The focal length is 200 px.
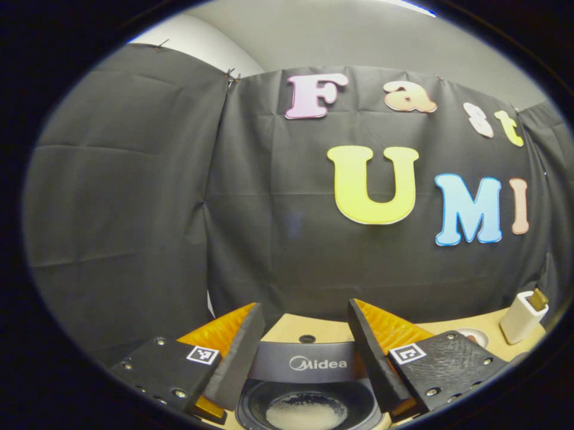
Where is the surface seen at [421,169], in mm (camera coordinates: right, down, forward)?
(515, -204, 590)

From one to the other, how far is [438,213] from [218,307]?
1137mm

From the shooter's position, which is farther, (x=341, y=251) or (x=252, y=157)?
(x=252, y=157)

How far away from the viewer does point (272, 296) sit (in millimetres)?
764

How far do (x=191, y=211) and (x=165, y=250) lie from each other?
0.23 m

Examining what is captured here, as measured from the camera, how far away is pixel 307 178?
724mm

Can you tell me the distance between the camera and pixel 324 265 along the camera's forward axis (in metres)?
0.69

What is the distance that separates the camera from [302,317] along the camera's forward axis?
2.368 feet

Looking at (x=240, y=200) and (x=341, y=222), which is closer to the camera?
(x=341, y=222)

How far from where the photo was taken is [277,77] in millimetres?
809

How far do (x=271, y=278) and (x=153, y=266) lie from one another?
49.3 cm

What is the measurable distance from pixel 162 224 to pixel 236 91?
36.18 inches

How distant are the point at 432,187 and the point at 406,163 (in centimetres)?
15.3

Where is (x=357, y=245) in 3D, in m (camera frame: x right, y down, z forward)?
(0.259, 0.129, 0.659)

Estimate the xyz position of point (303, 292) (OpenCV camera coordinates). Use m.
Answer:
(0.062, 0.362, 0.720)

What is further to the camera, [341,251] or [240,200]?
[240,200]

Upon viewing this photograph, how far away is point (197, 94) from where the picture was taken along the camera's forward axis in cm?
71.7

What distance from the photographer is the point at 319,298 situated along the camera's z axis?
700 mm

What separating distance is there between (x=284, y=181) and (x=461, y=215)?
0.75m

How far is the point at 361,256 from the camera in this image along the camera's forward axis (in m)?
0.65

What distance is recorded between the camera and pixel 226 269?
2.718ft
